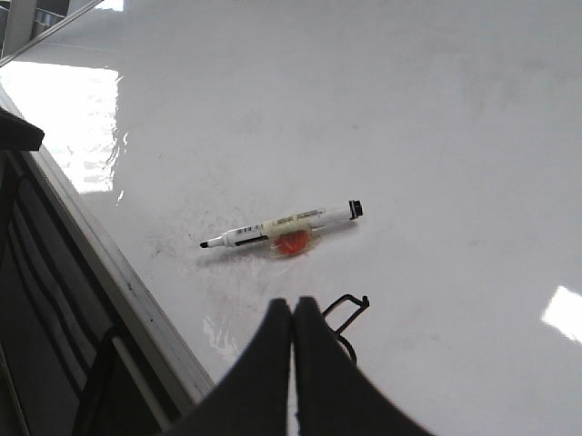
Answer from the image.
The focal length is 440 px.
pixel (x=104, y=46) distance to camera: 70 cm
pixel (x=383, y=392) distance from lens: 29 cm
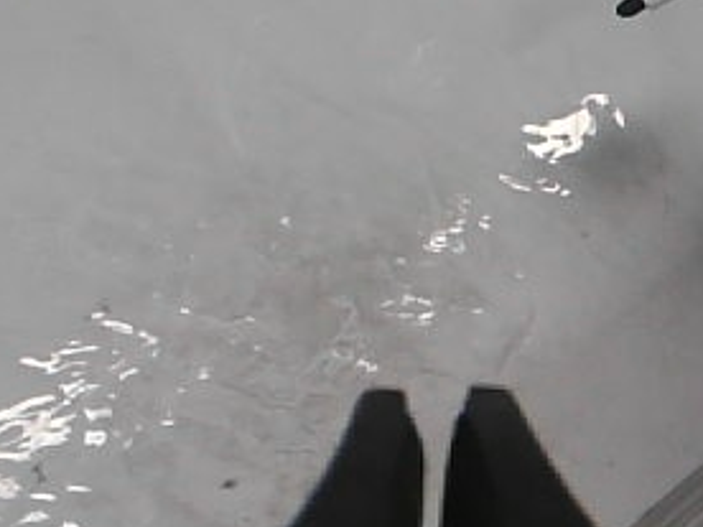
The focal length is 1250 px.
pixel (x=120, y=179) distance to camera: 27 cm
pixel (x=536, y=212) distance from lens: 33 cm
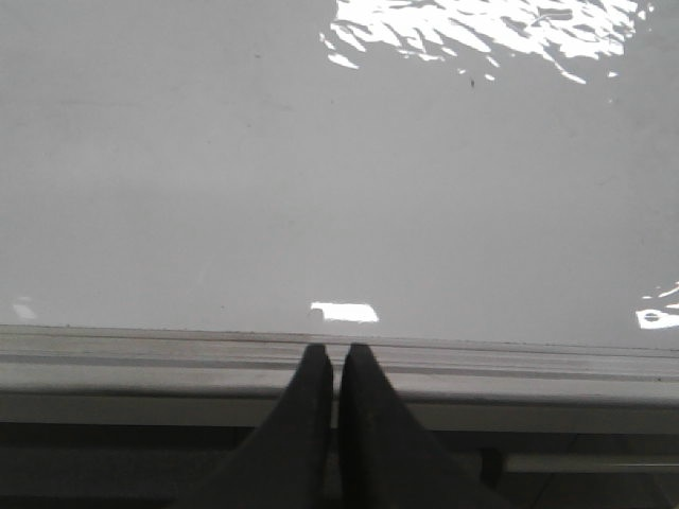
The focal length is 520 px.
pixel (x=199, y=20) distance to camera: 18 cm
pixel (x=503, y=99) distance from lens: 19 cm
